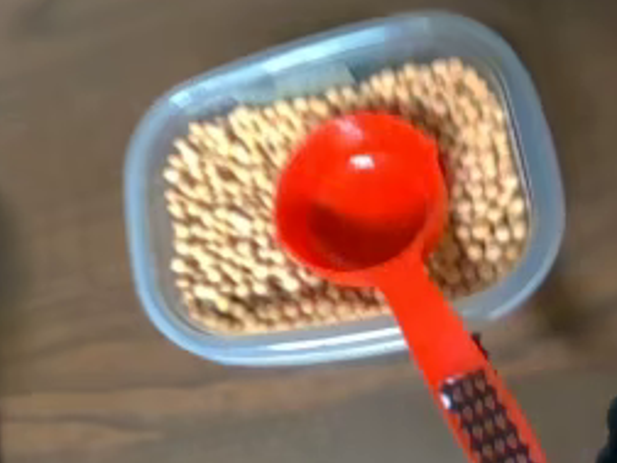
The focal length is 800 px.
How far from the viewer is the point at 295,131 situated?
33.7 centimetres

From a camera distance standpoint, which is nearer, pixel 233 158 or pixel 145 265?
pixel 145 265

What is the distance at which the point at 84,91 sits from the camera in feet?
1.399

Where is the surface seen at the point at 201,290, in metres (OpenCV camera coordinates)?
(-0.044, 0.024, 0.320)

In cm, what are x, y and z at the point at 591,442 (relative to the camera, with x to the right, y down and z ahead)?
(10.6, 8.1, 32.7)

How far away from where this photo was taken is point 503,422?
26.2 cm

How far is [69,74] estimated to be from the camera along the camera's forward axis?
0.432m

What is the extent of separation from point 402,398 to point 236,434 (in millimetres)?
78

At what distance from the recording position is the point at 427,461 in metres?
0.342

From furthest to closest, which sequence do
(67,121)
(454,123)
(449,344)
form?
(67,121)
(454,123)
(449,344)

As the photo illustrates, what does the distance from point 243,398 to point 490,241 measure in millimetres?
138

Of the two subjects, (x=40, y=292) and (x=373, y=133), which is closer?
(x=373, y=133)

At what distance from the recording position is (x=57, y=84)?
0.433 m

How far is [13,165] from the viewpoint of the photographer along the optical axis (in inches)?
16.99

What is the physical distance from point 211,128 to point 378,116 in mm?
72

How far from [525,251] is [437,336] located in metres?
0.042

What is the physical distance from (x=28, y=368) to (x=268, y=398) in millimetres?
135

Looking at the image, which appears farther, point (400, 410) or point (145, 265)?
point (400, 410)

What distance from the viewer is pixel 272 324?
1.032ft

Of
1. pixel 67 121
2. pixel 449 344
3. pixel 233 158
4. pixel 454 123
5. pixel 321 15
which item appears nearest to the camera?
pixel 449 344

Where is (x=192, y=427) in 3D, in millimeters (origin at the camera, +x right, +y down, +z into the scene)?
(-56, 93, 373)

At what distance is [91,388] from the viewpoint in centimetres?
39.2

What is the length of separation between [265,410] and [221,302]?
0.072 m
